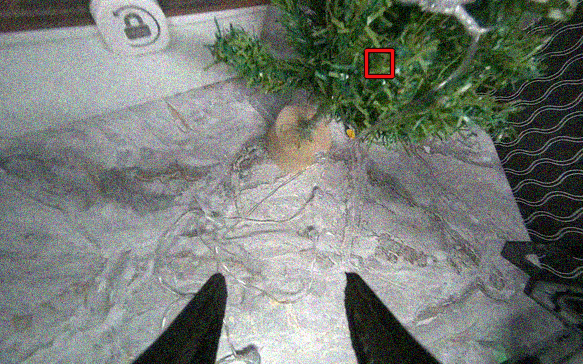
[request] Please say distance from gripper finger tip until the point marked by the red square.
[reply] ~0.125 meters
